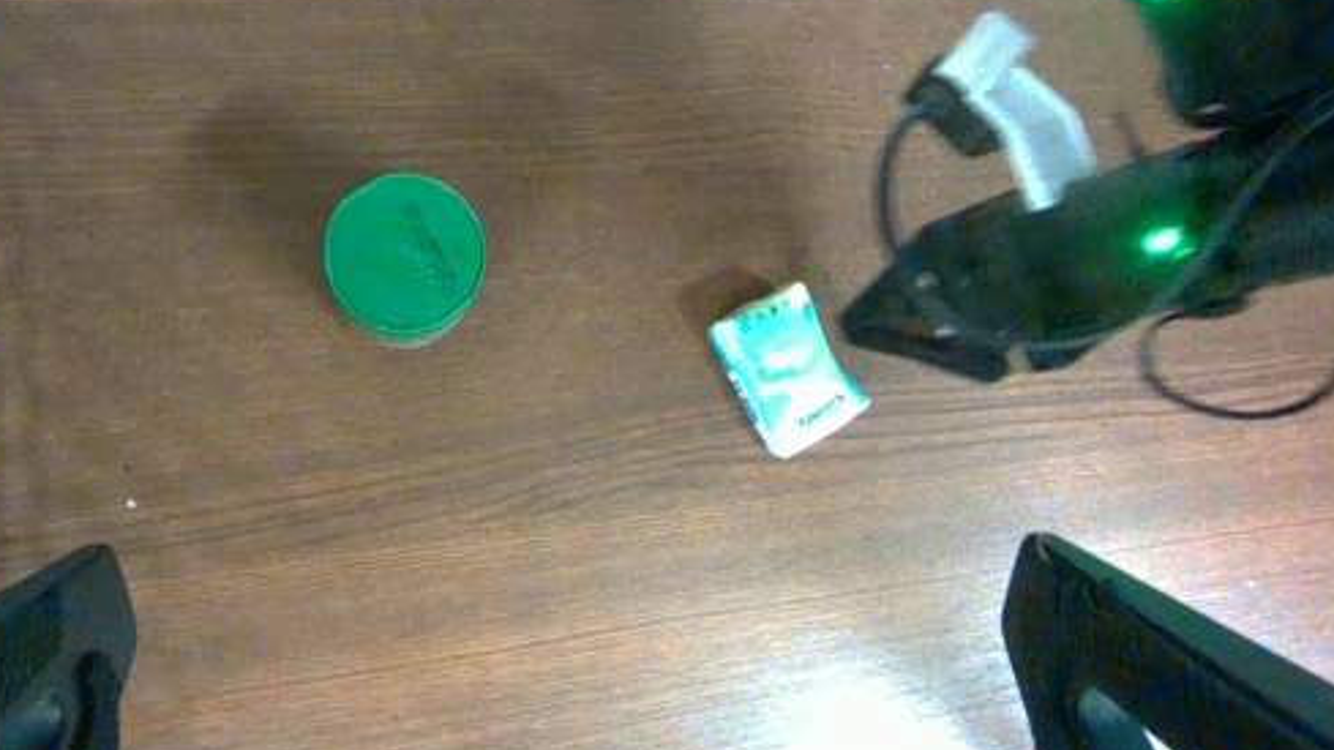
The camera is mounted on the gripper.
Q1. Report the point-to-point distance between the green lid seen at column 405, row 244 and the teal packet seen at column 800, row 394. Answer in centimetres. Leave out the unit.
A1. 21.8

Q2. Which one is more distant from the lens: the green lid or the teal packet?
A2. teal packet

